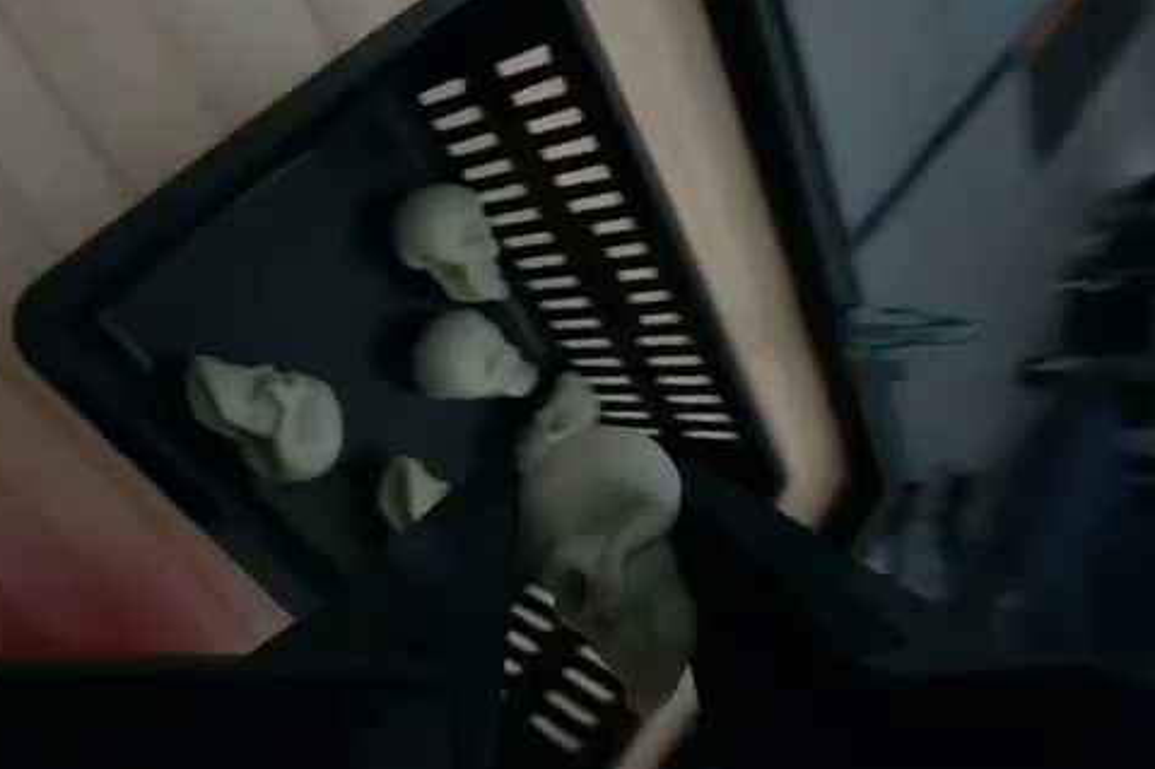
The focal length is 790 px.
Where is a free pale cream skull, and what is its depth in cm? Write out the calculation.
Location: (271, 408)
Edge pixels: (193, 411), (340, 434)
Size in the image = √((340 - 193)² + (434 - 411)²) = 149 px
Actual size ≈ 3.0 cm
Depth = focal length · actual size / size in the image = 790 · 3.0 / 149 = 15.9 cm
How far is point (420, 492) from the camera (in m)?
0.187
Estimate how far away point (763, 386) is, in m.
0.303
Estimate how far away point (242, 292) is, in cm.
16.5
